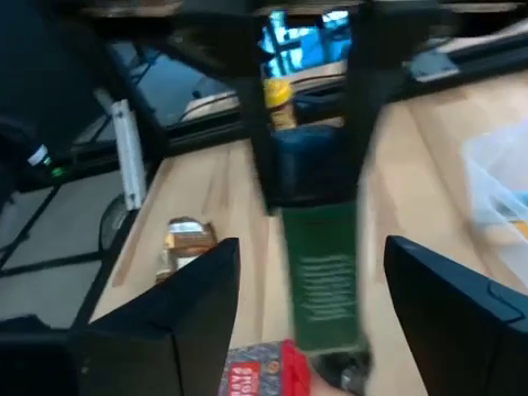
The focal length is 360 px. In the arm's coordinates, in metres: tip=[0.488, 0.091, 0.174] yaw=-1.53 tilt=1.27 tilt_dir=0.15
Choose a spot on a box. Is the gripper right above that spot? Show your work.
Box: at (323, 274)
Spot straight below the gripper: (346, 316)
Gap right in the picture: about -0.003 m
Gap up in the picture: about 0.006 m
Picture right, in the arm's axes = (cos(yaw), sin(yaw)) = (cos(-1.53), sin(-1.53)) = (0.041, -0.999)
Picture up, in the arm's axes = (-sin(yaw), cos(yaw)) = (0.999, 0.041)
Move = gap right * picture right + gap up * picture up = -0.003 * (0.041, -0.999) + 0.006 * (0.999, 0.041) = (0.006, 0.003) m
Target = tip + move = (0.488, 0.091) + (0.006, 0.003) = (0.494, 0.094) m
Distance to move = sqrt(0.006^2 + 0.003^2) = 0.007 m
Lined up (within 0.02 m)? 0.007 < 0.02, so yes
